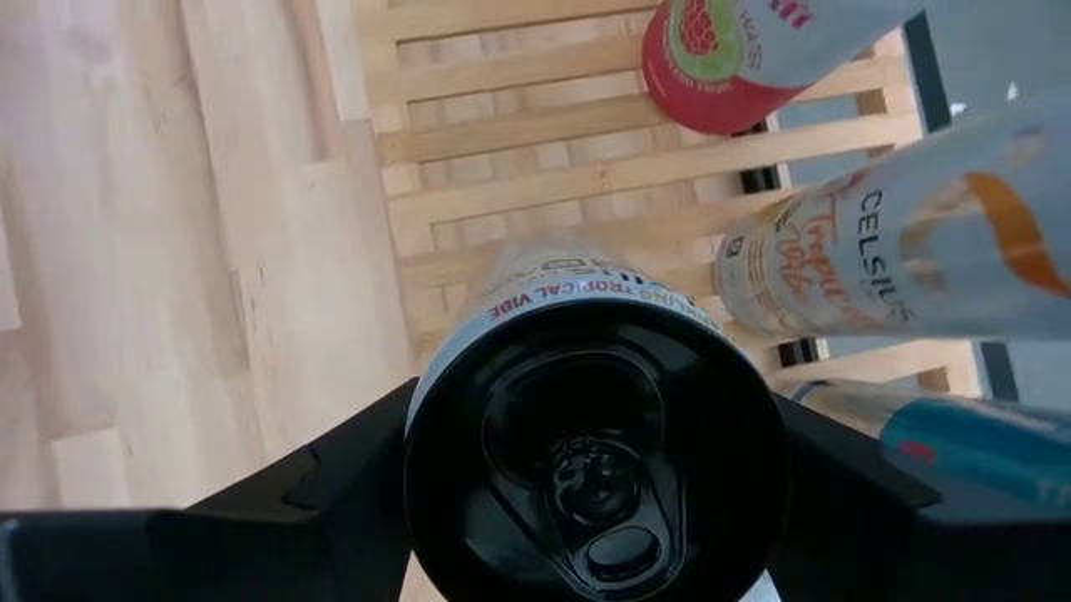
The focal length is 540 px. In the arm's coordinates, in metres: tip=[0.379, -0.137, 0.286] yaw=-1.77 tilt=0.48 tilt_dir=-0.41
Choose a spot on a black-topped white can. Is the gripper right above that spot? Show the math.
Black-topped white can: pixel (594, 442)
Spot straight below the gripper: (583, 396)
Offset right in the image ≈ -0.005 m, after correcting for the viewing angle (in raw pixels, the point is right of the landing spot)
Offset up in the image ≈ -0.005 m
Image right, in the arm's axes = (cos(yaw), sin(yaw)) = (cos(-1.77), sin(-1.77)) = (-0.198, -0.980)
Image up, in the arm's axes = (-sin(yaw), cos(yaw)) = (0.980, -0.198)
Move = offset right · image right + offset up · image up = -0.005 · (-0.198, -0.980) + (-0.005) · (0.980, -0.198) = (-0.004, 0.006) m
New position = tip + move = (0.379, -0.137) + (-0.004, 0.006) = (0.375, -0.131) m
Length of the move = √((-0.004)² + 0.006²) = 0.007 m
Lined up (within 0.02 m)? 0.007 < 0.02, so yes
